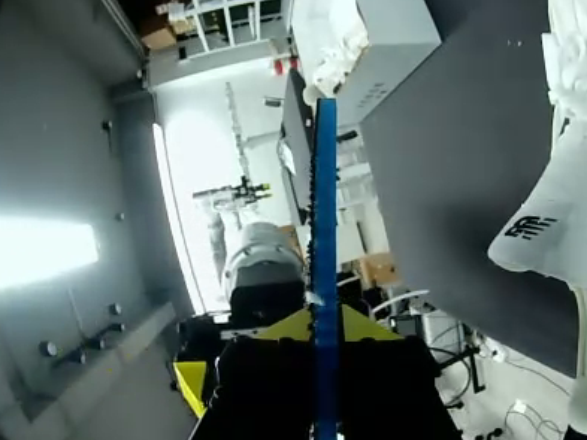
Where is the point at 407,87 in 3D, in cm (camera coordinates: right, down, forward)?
(17.1, -20.3, 43.1)

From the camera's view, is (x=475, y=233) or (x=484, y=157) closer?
(x=484, y=157)

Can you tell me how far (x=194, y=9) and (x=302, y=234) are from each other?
3.34 metres

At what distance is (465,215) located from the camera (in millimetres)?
379

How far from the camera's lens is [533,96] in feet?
0.67

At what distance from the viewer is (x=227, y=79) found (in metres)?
4.58

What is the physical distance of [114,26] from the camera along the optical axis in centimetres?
335.8

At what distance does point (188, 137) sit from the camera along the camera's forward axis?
4.59 meters

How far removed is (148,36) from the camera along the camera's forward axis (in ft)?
12.38

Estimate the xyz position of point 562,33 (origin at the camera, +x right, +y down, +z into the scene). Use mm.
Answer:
(152, -106, 107)

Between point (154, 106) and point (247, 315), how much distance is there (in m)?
5.18

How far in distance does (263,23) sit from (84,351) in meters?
5.29

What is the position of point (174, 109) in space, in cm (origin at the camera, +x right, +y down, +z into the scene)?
(-194.2, -170.7, 457.0)

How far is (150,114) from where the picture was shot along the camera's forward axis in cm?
437.0

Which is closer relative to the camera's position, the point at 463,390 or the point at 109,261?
the point at 463,390

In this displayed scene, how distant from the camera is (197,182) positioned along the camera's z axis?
4.62 m

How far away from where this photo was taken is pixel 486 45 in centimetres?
23.9

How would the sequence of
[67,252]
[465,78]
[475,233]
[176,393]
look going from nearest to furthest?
1. [465,78]
2. [475,233]
3. [67,252]
4. [176,393]

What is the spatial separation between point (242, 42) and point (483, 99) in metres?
5.13

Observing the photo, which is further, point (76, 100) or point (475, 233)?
point (76, 100)

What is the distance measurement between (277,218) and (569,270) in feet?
14.38

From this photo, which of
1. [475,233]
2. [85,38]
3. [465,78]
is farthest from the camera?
[85,38]

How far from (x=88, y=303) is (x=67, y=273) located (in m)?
0.44
